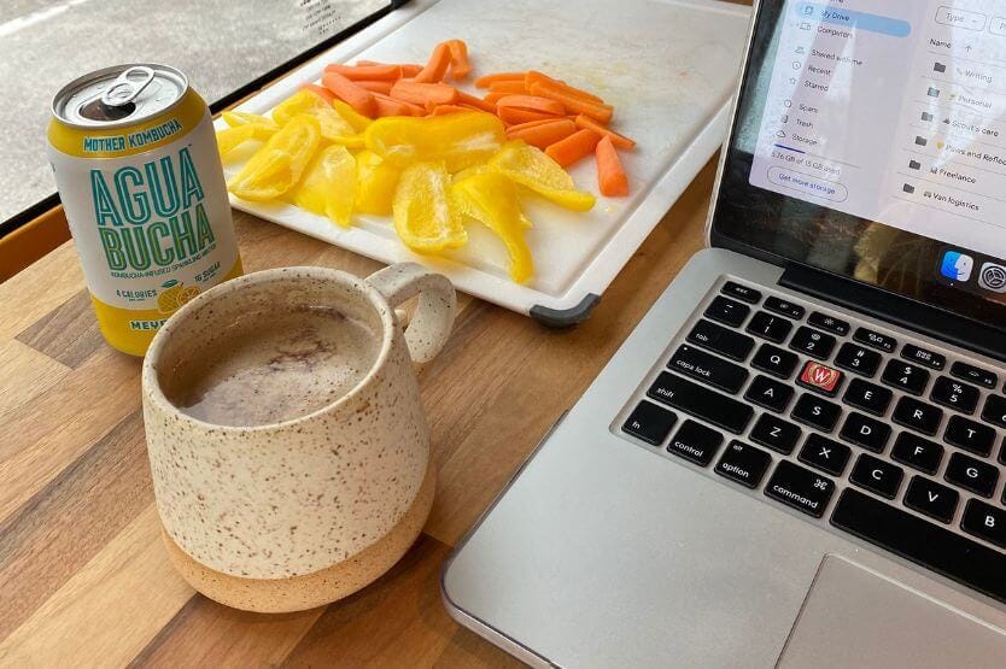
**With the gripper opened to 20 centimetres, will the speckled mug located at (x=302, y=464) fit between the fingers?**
yes

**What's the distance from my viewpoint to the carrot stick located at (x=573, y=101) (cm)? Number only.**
70

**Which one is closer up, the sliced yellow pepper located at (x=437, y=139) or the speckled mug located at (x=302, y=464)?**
speckled mug

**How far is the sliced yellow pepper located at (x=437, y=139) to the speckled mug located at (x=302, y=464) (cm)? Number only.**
27

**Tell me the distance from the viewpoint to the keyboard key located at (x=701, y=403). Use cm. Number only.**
50

